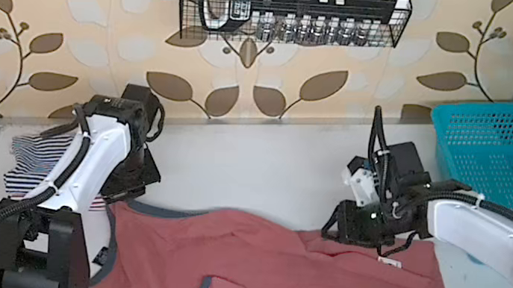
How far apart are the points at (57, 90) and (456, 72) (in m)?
0.859
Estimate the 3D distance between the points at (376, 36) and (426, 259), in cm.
40.9
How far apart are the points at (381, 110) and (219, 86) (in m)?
0.439
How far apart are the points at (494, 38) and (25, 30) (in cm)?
93.1
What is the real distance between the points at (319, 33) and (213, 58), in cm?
29.6
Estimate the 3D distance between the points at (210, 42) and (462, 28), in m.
0.499
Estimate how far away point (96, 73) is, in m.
1.167
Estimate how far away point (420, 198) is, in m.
0.702
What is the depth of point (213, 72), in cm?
116.6
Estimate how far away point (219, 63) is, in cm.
114.4
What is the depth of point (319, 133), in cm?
121.2
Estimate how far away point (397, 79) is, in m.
1.178
